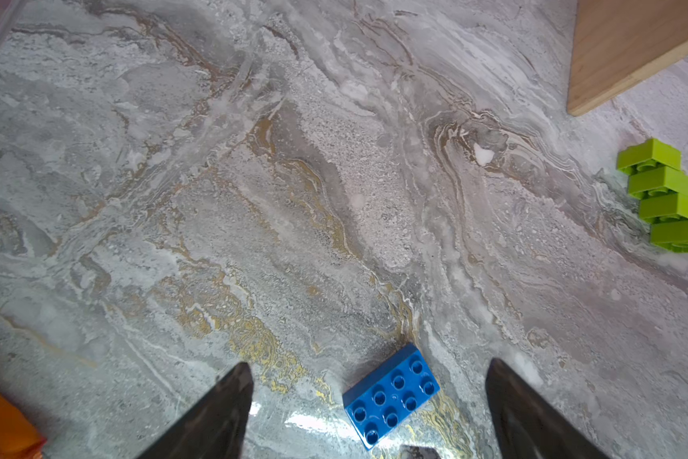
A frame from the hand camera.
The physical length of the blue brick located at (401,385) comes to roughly 6.2 centimetres.
